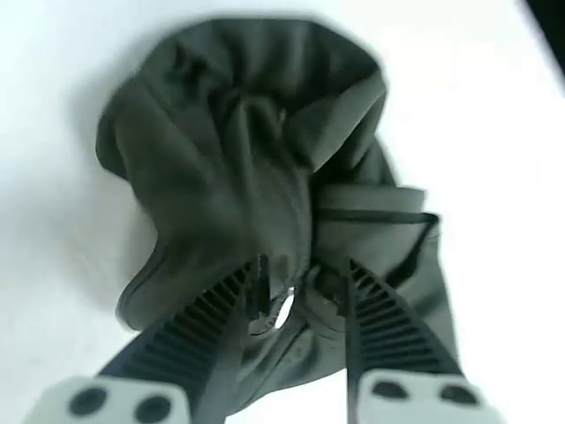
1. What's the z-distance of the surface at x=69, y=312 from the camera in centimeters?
20.3
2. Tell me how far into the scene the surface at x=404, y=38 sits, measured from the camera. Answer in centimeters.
24.9
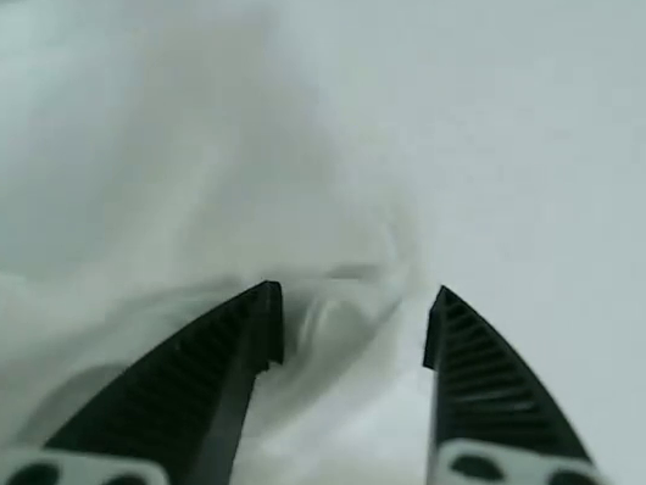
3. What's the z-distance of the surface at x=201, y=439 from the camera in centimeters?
8.8
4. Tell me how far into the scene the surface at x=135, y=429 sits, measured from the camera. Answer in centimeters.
8.8
